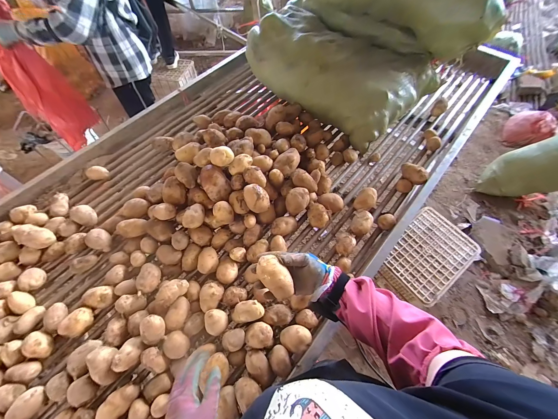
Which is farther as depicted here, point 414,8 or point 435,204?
point 435,204

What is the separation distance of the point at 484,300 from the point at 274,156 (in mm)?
1669

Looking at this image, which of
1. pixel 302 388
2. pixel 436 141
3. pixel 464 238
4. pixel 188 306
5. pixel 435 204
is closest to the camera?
pixel 302 388

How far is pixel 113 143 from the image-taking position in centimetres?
88.7

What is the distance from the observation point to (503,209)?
192.5 cm

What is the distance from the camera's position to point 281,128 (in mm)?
829

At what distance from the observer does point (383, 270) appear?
126.2 centimetres

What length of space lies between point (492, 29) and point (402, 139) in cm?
42.1

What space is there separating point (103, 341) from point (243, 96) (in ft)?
3.281

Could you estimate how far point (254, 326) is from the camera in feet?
1.824

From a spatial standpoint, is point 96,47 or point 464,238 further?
point 464,238

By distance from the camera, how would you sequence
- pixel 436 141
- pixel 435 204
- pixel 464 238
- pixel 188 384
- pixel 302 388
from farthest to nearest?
pixel 435 204
pixel 464 238
pixel 436 141
pixel 188 384
pixel 302 388

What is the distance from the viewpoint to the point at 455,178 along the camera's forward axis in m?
2.150

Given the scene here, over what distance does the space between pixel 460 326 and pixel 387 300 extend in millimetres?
1421

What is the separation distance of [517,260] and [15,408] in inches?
92.77

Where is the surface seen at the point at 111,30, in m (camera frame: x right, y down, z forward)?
(-0.758, -0.808, 1.059)

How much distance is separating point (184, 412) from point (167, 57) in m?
2.788

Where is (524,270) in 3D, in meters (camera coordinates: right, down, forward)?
(1.619, 0.403, 1.542)

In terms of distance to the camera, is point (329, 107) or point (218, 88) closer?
point (329, 107)

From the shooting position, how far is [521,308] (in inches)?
56.28

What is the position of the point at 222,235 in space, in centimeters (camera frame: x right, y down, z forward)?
(-16.5, 7.4, 68.3)

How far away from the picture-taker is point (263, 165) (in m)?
0.727

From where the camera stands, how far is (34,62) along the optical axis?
1075 millimetres
